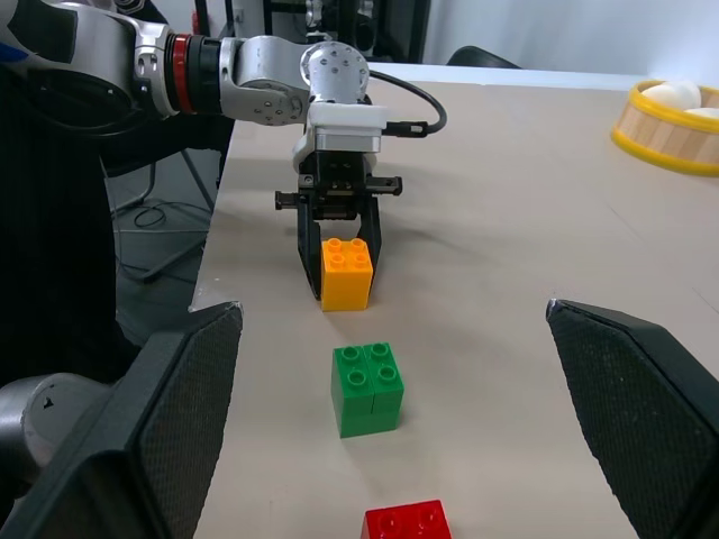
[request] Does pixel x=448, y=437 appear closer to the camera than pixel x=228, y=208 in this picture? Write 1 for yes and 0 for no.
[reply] 1
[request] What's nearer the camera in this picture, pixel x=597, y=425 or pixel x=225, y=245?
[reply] pixel x=597, y=425
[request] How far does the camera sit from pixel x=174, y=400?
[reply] 6.5 cm
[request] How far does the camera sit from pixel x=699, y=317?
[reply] 32.2 cm
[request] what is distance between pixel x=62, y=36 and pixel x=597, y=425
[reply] 35.8 cm
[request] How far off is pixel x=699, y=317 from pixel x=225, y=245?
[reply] 35.5 cm
